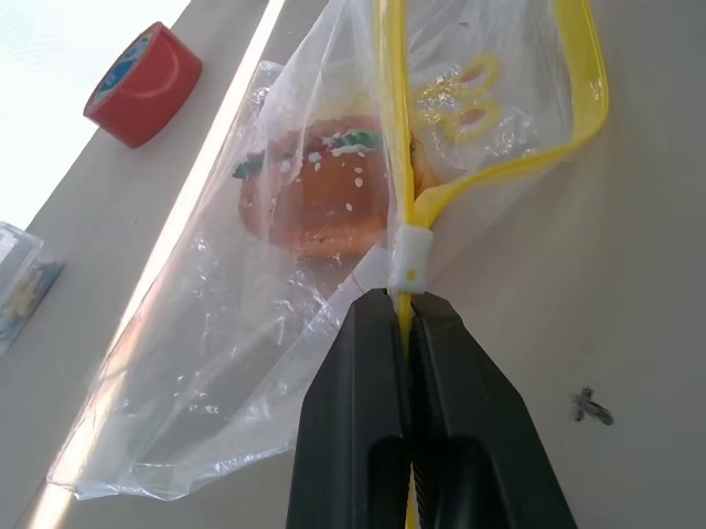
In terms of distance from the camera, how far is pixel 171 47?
0.40m

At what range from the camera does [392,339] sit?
0.244 feet

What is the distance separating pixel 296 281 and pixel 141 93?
12.14 inches

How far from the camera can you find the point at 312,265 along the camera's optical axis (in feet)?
0.58

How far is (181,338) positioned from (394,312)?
156 mm

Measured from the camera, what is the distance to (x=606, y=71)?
133 mm

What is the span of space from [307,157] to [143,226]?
197 millimetres

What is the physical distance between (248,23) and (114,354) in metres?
0.34

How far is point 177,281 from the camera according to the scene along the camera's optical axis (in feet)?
0.79

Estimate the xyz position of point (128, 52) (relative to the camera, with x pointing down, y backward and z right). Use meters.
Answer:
(-0.220, -0.438, -0.224)

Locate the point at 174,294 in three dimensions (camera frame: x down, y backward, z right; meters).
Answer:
(0.013, -0.235, -0.094)

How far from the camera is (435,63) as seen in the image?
0.19 m

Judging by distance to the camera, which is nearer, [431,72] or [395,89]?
[395,89]

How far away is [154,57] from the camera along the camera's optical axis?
0.39 metres

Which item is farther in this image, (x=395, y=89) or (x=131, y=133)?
(x=131, y=133)

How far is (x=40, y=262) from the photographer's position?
0.36 metres

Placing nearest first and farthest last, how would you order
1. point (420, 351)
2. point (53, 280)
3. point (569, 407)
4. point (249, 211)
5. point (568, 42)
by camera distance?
point (420, 351) → point (569, 407) → point (568, 42) → point (249, 211) → point (53, 280)
